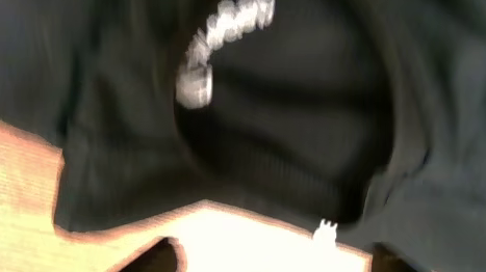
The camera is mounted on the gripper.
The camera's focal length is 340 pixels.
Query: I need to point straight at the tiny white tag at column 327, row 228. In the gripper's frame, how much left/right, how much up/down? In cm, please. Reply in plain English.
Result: The gripper should go 2.9 cm to the right and 5.3 cm down.
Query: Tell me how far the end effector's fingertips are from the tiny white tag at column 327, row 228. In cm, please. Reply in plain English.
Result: Estimated at 9.3 cm.
